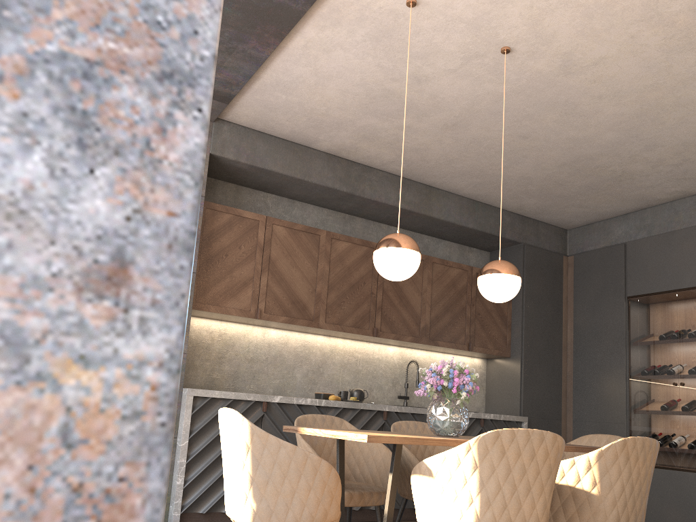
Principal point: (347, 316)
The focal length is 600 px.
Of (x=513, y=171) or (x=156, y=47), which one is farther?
(x=513, y=171)

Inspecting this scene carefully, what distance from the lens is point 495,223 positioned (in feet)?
20.1

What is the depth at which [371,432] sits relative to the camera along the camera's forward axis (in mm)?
2746

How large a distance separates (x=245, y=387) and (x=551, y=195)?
11.1 ft

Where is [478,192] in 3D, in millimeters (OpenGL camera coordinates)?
(1257, 1198, -5797)

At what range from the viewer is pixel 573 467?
246cm

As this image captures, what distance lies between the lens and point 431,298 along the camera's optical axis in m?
5.77

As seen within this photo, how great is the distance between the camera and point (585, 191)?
5.60m

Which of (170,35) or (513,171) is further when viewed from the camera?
(513,171)

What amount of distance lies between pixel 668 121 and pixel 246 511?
3943 mm

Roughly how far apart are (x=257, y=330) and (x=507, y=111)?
2644 mm

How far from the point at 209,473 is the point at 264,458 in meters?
2.17

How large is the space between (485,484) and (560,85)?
2907 mm

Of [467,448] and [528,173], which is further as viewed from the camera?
[528,173]

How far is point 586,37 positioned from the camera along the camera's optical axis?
11.2ft

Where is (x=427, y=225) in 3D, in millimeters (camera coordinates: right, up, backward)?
(788, 896, -5972)

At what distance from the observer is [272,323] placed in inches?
196

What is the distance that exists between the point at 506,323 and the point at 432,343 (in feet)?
3.32

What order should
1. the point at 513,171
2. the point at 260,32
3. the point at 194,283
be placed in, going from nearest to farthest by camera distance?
the point at 260,32
the point at 194,283
the point at 513,171

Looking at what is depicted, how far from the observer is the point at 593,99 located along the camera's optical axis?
4.05m

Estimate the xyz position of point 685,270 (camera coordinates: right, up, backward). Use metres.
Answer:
(3.08, 0.41, -5.47)

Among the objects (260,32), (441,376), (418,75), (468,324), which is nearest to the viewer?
(441,376)

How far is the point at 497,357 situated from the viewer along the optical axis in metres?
6.33
